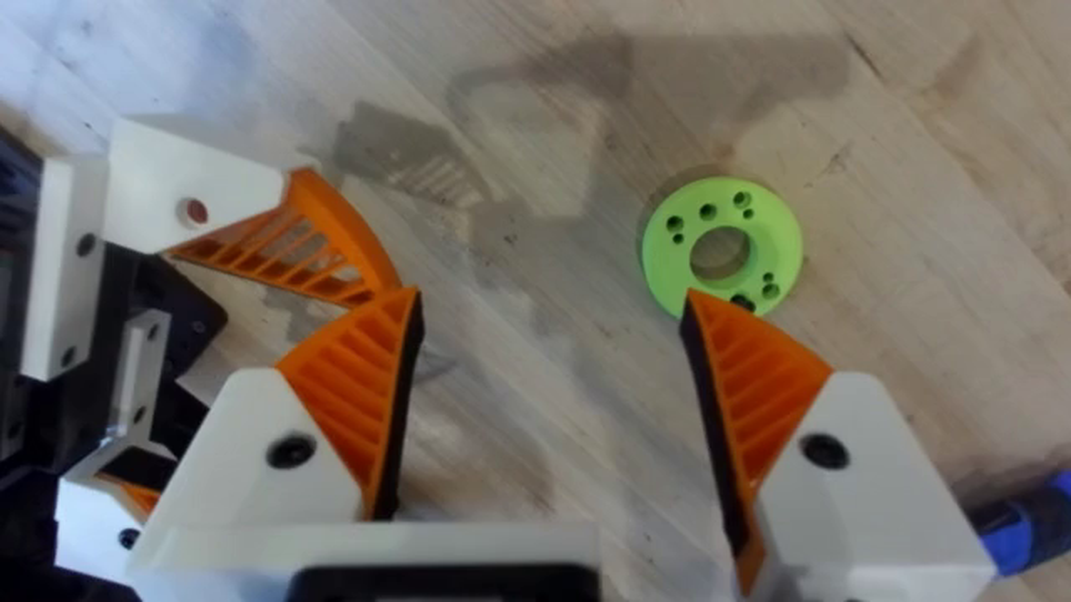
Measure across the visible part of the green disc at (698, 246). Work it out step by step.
Real span ≈ 8.8 cm
Edge pixels: (641, 249), (800, 243)
Span in the image = √((800 - 641)² + (249 - 243)²) = 159 px
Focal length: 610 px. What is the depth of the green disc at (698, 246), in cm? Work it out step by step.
Distance from the camera = focal length · real span / span in the image = 610 · 8.8 / 159 = 33.8 cm
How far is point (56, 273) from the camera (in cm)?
18.0
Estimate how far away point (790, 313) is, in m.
0.373
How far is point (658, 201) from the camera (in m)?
0.355
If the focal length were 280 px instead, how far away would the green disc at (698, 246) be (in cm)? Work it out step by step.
Distance from the camera = focal length · real span / span in the image = 280 · 8.8 / 159 = 15.5 cm
